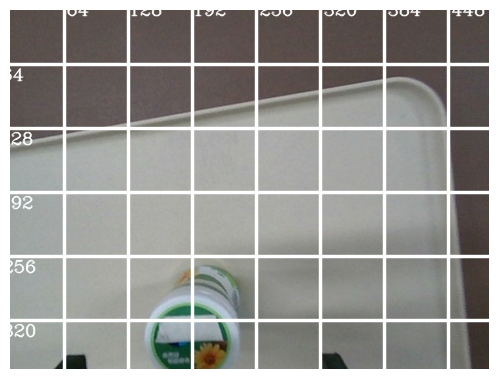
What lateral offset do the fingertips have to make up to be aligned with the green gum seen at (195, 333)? left 1.0cm
